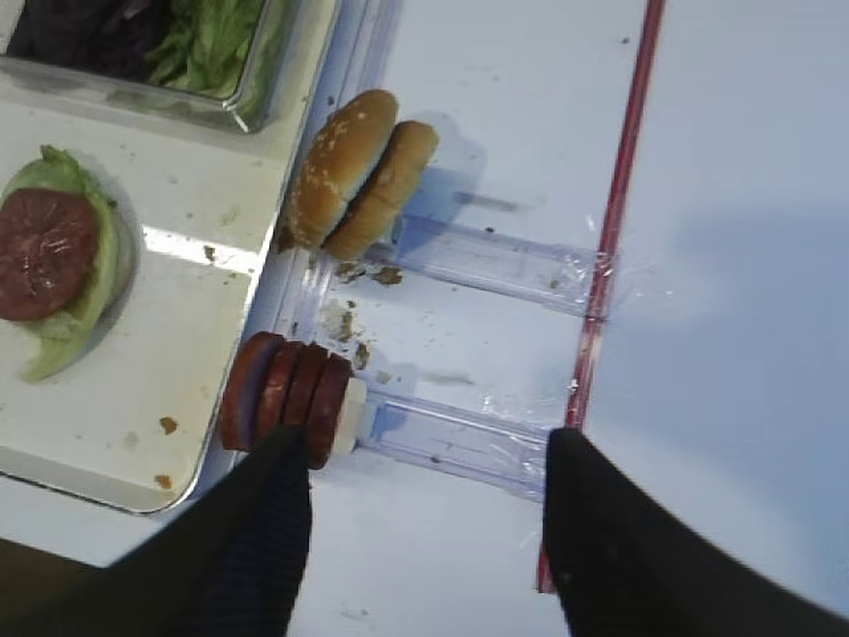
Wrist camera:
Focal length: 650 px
Question: Cutting the print down the middle and keeping only the right piece, would you still have most of the patty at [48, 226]?
Answer: no

Question: With y measured upward from the image's bottom edge, which of the patty or the lettuce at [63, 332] comes first when sorting by y ascending?
Answer: the lettuce

Question: Seen from the camera, would moving rightward make the gripper's sideways miss of the patty worse?
Answer: yes

Question: Suppose a half-photo thumbnail must include the lettuce. Which half, left or right, should it show?
Answer: left

